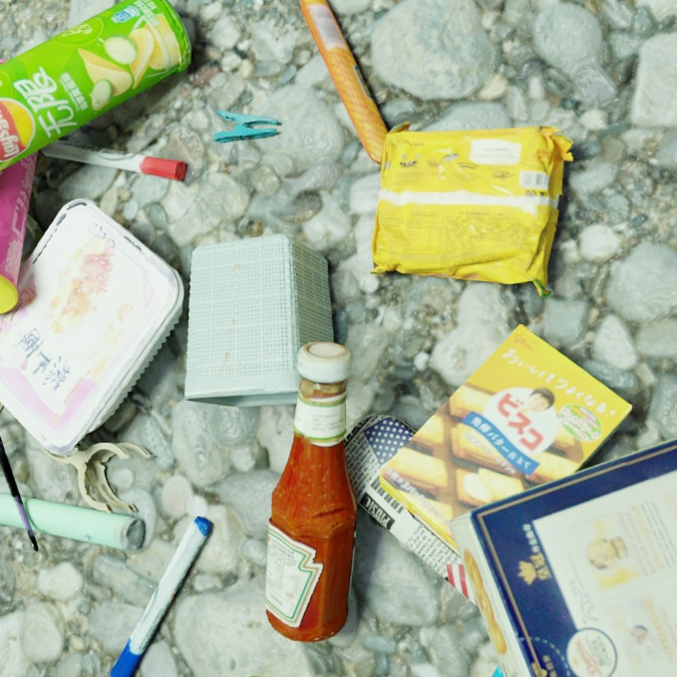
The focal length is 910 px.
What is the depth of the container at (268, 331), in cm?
65.5
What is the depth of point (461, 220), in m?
0.60
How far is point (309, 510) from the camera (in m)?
0.57
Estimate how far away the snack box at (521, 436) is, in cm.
57.6
